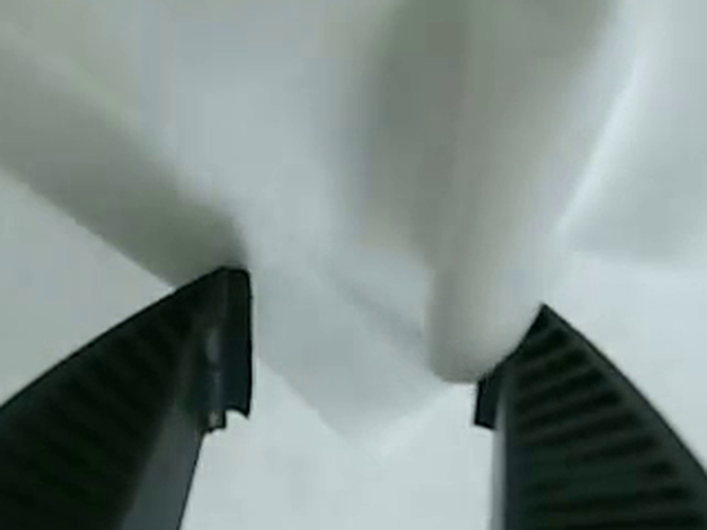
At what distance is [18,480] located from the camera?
0.095 m

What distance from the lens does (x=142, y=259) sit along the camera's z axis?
0.410 feet

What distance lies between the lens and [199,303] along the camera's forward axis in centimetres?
12.2

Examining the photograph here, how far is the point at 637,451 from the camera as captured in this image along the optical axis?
99 millimetres

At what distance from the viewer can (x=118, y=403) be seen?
0.106m

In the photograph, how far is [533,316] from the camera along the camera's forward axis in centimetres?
12.4

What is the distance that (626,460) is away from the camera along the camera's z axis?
9.8 centimetres
